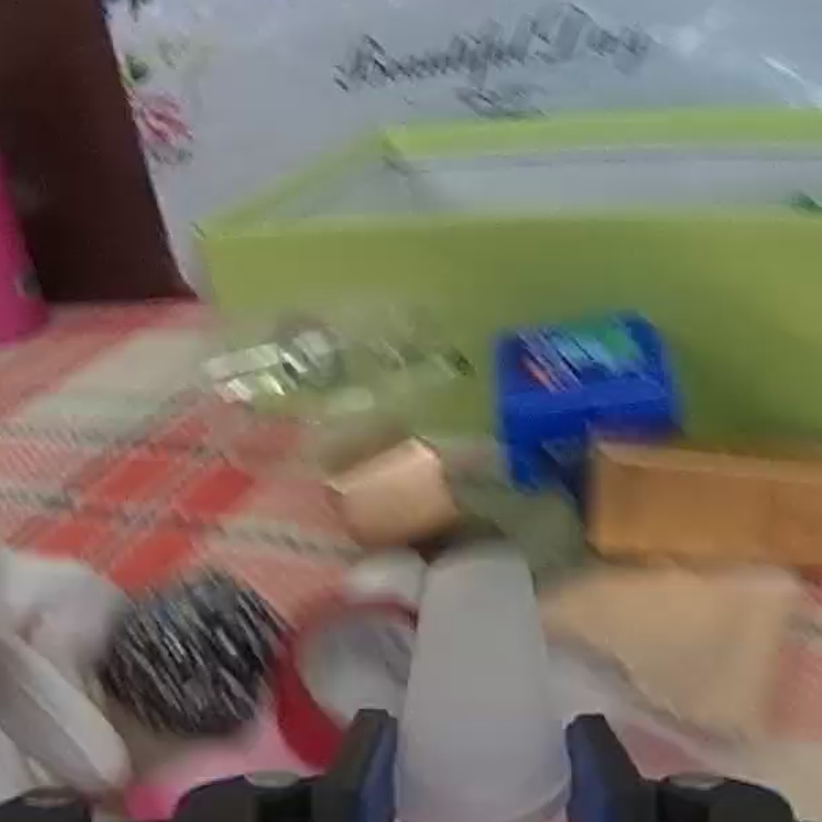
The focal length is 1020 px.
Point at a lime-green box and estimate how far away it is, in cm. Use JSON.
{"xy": [757, 237], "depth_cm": 29.9}
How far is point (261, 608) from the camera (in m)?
0.271
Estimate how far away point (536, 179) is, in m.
0.489
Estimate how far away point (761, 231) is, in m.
0.297
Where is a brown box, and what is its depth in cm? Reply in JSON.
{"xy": [659, 502], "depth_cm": 28.1}
